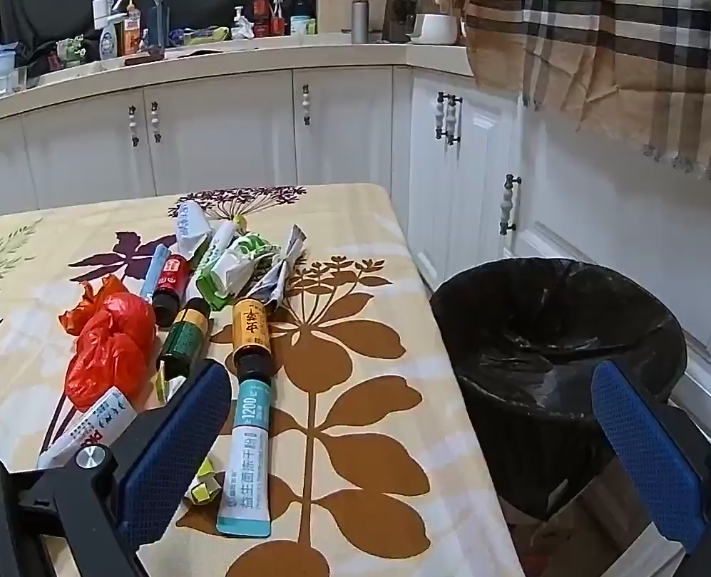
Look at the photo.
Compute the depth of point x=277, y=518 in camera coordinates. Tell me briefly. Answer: Roughly 17.6 cm.
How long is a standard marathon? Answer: About 42.2 kilometres
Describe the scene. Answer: A gripper with blue pads reaches over a table with a leaf-patterned cloth, where tubes, small bottles, crumpled wrappers and a red plastic bag are piled. A bin with a black liner stands to the right. Behind are white cabinets and a counter holding bottles and other items.
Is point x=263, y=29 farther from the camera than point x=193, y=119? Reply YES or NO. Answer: YES.
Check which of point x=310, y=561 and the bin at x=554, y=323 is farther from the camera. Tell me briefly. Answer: That would be the bin at x=554, y=323.
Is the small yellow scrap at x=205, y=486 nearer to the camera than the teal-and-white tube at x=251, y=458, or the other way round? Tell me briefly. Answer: Closer: the small yellow scrap
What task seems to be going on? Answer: A gripper seems to be clearing rubbish off a surface.
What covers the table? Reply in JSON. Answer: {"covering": "cream tablecloth with a leaf and flower pattern"}
